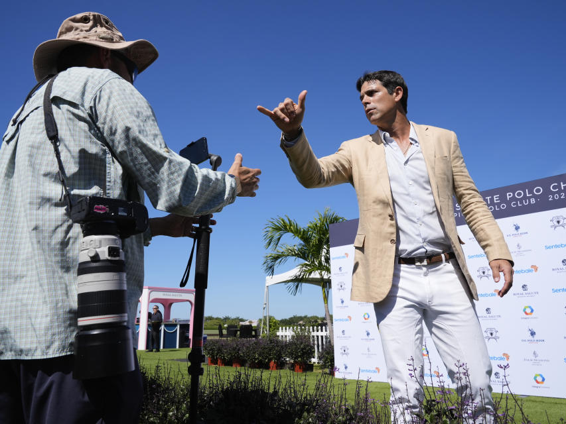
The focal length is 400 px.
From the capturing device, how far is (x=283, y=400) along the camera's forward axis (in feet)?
10.6

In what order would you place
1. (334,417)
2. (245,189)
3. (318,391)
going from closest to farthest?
(245,189)
(334,417)
(318,391)

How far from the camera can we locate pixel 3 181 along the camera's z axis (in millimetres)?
1387

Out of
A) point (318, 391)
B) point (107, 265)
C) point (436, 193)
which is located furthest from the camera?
point (318, 391)

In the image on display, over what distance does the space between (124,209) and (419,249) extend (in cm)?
160

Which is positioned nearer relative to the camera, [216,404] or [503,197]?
[216,404]

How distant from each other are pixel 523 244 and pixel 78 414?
6.75m

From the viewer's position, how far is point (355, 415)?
9.27 feet

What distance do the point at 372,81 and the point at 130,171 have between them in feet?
6.01

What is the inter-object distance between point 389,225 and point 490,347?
5.37 m

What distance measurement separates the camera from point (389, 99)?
2633 mm

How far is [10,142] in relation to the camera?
1.46 metres

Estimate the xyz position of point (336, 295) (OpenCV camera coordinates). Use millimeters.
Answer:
(1208, 1865, 9006)

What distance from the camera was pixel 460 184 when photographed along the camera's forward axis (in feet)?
8.25

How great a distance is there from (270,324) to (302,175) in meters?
17.7

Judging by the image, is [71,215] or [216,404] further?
[216,404]

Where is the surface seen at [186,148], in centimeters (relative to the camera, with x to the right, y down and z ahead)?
(-54, -35, 225)

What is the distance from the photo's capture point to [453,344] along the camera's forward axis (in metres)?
2.11

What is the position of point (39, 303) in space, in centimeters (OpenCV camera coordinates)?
(-72, 27, 121)

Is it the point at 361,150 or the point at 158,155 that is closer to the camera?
the point at 158,155

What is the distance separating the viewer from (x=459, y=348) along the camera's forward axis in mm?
2089

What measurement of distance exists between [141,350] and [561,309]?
61.0 ft

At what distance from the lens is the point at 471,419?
1.96m
